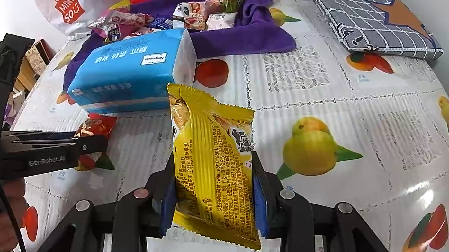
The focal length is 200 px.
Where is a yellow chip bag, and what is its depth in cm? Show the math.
Pixel: (212, 133)
Endpoints: (175, 168), (251, 164)
Size in the image = sqrt((251 - 175)^2 + (168 - 164)^2) = 76 px
Physical size ≈ 3.6 cm
Distance from the camera = focal length * physical size / size in the image = 200 * 3.6 / 76 = 9.5 cm
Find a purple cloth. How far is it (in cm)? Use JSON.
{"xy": [255, 33], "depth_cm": 24.2}
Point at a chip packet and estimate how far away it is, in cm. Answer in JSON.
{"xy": [96, 123], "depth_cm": 20.3}
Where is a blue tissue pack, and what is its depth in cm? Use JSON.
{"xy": [125, 75], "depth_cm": 18.8}
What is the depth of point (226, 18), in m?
0.287
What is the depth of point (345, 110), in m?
0.177
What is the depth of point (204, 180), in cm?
8.4
